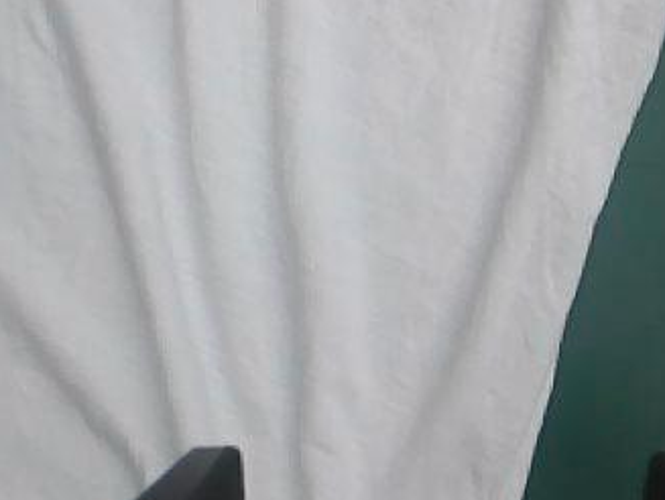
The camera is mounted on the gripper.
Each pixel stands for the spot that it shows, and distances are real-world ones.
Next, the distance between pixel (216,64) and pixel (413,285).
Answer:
Roughly 0.103 metres.
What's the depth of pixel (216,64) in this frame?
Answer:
Roughly 0.352 metres.
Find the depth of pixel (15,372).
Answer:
Roughly 0.351 metres.
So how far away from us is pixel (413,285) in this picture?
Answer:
Roughly 0.328 metres.
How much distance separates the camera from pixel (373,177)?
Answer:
Roughly 0.334 metres.
